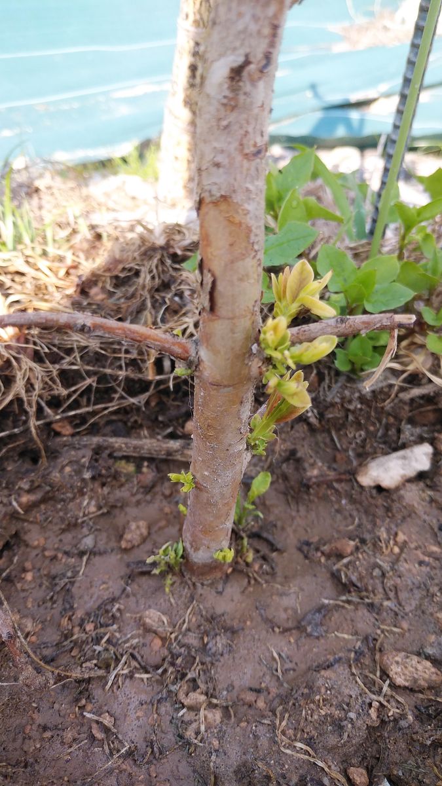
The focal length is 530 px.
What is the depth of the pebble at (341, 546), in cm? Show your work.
Endpoints: (321, 548), (355, 548)
Physical span ≈ 2.9 cm
Span in the image = 355 - 321 = 34 px
Distance = focal length · physical span / span in the image = 530 · 2.9 / 34 = 45.2 cm
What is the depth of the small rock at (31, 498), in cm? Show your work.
Endpoints: (18, 509), (51, 489)
Physical span ≈ 3.3 cm
Span in the image = √((51 - 18)² + (509 - 489)²) = 39 px
Distance = focal length · physical span / span in the image = 530 · 3.3 / 39 = 44.8 cm
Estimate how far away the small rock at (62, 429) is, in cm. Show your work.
Endpoints: (51, 428), (73, 428)
Physical span ≈ 2.0 cm
Span in the image = 73 - 51 = 22 px
Distance = focal length · physical span / span in the image = 530 · 2.0 / 22 = 48.2 cm
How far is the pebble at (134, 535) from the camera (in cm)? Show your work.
Endpoints: (132, 521), (132, 549)
Physical span ≈ 2.3 cm
Span in the image = 549 - 521 = 28 px
Distance = focal length · physical span / span in the image = 530 · 2.3 / 28 = 43.5 cm
